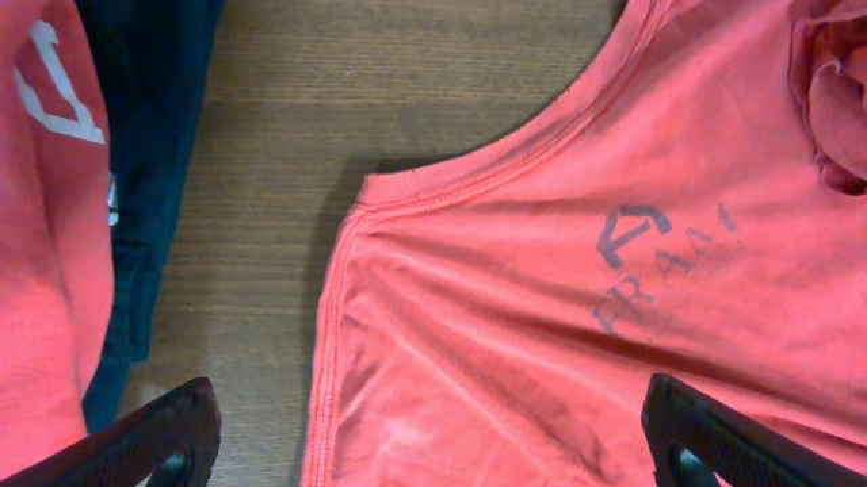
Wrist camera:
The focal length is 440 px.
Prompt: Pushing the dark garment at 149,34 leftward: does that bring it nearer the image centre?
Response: no

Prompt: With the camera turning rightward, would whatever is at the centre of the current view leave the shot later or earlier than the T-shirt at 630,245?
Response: earlier

